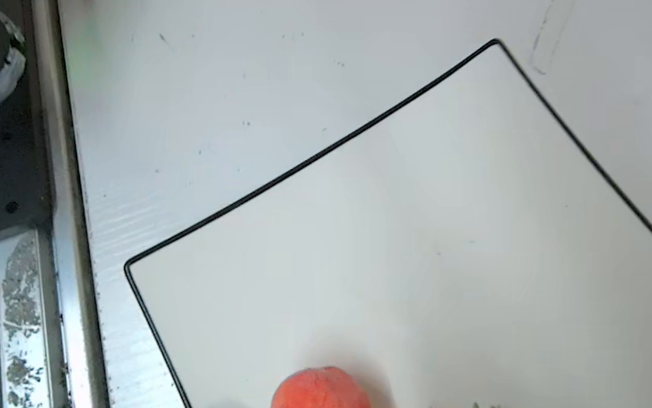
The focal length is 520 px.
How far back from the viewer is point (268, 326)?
0.238 metres

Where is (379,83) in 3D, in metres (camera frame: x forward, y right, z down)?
(0.290, 0.031, -0.064)

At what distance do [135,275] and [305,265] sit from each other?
80mm

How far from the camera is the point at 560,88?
0.281 meters

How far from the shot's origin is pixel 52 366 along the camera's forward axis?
0.809 feet

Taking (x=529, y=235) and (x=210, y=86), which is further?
(x=210, y=86)

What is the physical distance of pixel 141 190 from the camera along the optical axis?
0.907 ft

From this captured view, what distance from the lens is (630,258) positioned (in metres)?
0.237

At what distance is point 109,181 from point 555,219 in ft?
0.754

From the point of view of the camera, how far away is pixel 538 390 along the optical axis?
22.4 centimetres

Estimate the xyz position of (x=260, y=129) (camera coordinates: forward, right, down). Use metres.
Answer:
(0.285, -0.036, -0.039)

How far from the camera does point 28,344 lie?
24.9 centimetres

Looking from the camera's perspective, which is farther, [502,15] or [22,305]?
[502,15]

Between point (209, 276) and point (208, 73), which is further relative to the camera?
point (208, 73)

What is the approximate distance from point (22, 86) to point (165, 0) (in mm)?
96

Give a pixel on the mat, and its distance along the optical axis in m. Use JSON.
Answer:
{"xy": [497, 255], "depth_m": 0.244}

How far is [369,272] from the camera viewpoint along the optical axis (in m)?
0.245
